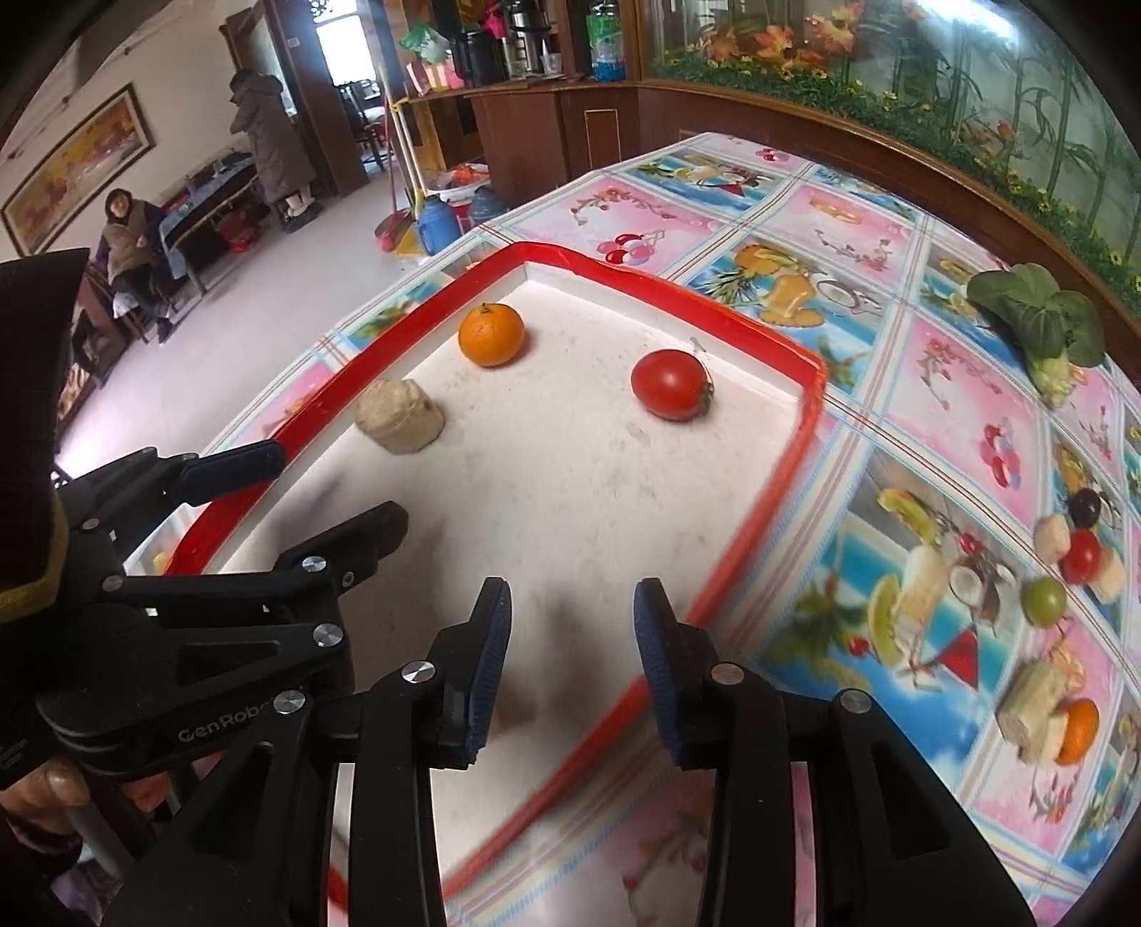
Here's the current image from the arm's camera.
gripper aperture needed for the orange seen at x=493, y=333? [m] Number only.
0.034
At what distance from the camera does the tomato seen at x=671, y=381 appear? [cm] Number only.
17.7
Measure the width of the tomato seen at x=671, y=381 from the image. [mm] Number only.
35
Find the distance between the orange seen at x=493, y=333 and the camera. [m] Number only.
0.209
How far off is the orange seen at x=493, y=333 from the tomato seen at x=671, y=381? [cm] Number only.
9.2
